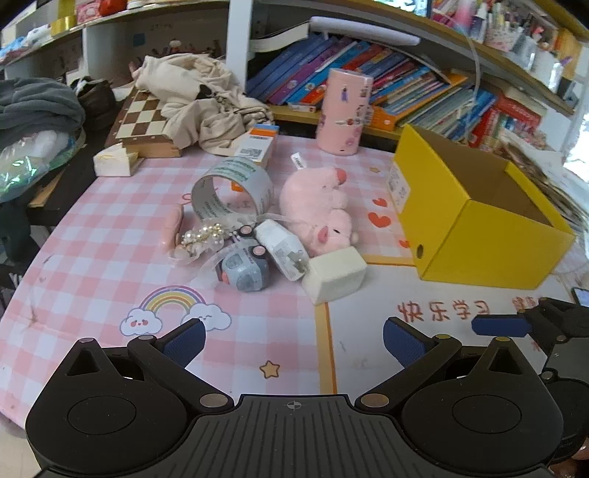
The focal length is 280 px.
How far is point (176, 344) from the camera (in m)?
0.105
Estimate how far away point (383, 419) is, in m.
0.052
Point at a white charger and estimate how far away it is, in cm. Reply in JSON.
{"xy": [282, 248], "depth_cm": 24.0}
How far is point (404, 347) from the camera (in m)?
0.112
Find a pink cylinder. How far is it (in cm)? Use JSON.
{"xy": [344, 110], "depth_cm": 44.5}
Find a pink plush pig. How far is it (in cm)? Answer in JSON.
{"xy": [317, 210], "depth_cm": 27.6}
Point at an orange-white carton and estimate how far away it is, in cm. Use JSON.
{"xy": [258, 143], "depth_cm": 38.1}
